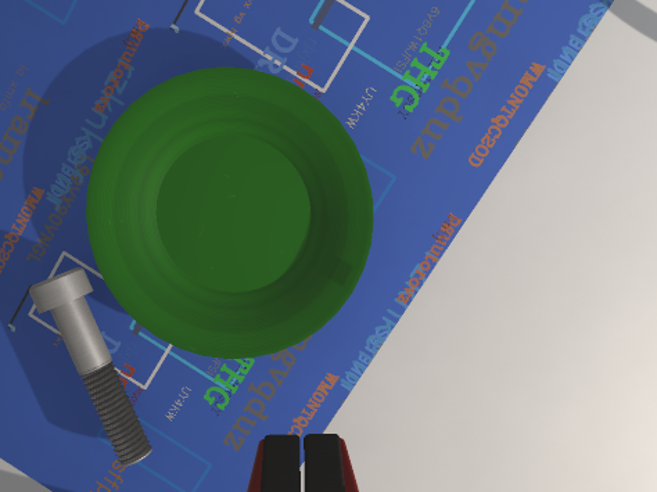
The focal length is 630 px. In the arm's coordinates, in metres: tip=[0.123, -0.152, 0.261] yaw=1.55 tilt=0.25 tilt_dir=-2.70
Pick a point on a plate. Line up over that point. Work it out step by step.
Plate: at (229, 212)
Where the gripper would land: (338, 303)
Offset right in the picture: about -0.061 m
Offset up in the picture: about 0.048 m
Picture right, in the arm's axes = (cos(yaw), sin(yaw)) = (cos(1.55), sin(1.55)) = (0.021, 1.000)
Picture up, in the arm's axes = (-sin(yaw), cos(yaw)) = (-1.000, 0.021)
Move = offset right * picture right + offset up * picture up = -0.061 * (0.021, 1.000) + 0.048 * (-1.000, 0.021) = (-0.049, -0.060) m
New position = tip + move = (0.123, -0.152) + (-0.049, -0.060) = (0.074, -0.212) m
Distance to move = sqrt((-0.049)^2 + (-0.060)^2) = 0.077 m
Already lined up (within 0.02 m)? 0.077 >= 0.02, so no
